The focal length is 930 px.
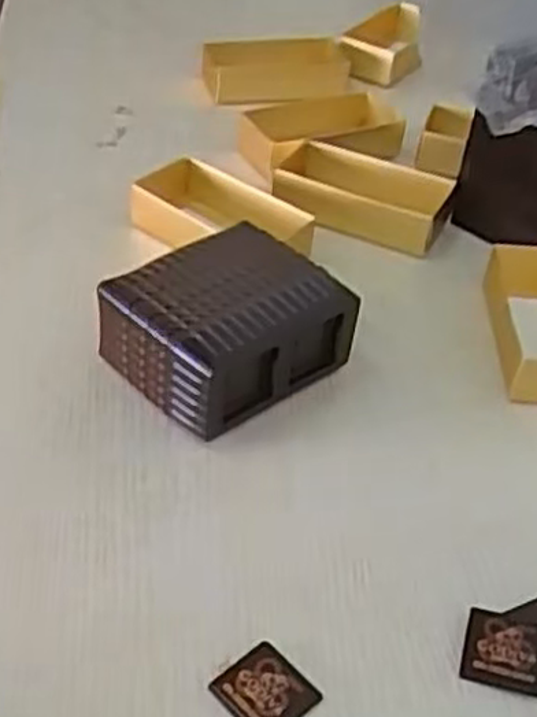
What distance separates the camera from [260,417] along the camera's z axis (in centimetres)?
50.5

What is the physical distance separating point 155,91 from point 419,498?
0.52 m

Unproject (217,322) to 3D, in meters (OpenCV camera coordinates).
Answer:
(-0.027, -0.018, 0.478)

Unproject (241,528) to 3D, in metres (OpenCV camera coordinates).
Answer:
(-0.013, 0.083, 0.446)

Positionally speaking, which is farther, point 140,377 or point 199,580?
point 140,377

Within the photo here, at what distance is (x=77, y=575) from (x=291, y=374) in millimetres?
162

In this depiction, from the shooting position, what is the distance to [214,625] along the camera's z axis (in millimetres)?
395

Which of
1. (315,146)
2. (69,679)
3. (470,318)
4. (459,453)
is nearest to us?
(69,679)

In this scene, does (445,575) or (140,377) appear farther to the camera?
(140,377)

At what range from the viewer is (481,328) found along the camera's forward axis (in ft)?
1.91

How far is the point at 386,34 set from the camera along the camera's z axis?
942 millimetres

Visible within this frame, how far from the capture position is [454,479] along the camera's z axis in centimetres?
47.3

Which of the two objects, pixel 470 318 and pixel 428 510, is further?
pixel 470 318

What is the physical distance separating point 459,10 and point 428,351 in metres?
0.21

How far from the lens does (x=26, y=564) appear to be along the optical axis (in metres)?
0.42

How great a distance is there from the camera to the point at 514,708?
1.242 ft

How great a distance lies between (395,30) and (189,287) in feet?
1.79

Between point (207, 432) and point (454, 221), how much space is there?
292 millimetres

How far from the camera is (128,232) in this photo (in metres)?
0.64

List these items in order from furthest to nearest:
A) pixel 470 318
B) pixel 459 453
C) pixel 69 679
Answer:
pixel 470 318 > pixel 459 453 > pixel 69 679

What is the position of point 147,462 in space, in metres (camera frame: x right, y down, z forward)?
(-0.063, 0.054, 0.474)

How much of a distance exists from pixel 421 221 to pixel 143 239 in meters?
0.19

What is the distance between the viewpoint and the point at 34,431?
0.49 m
